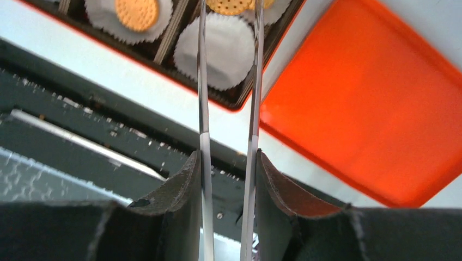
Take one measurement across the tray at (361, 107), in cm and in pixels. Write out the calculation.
Actual size: about 21.4 cm
Edge pixels: (336, 176), (425, 42)
Size in pixels = sqrt((425 - 336)^2 + (176 - 42)^2) = 161 px
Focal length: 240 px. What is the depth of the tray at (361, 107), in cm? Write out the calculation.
Distance from the camera = focal length * actual size / size in pixels = 240 * 21.4 / 161 = 31.9 cm
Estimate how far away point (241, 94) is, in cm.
27.9
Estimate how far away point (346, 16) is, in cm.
28.2
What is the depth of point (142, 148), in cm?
34.8
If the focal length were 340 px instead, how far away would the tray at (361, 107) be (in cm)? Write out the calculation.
Distance from the camera = focal length * actual size / size in pixels = 340 * 21.4 / 161 = 45.2 cm
